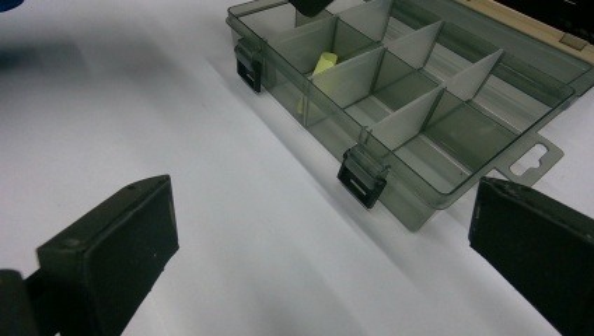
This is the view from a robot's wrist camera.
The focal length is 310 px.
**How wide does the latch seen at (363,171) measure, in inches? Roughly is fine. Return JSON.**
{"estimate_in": 1}

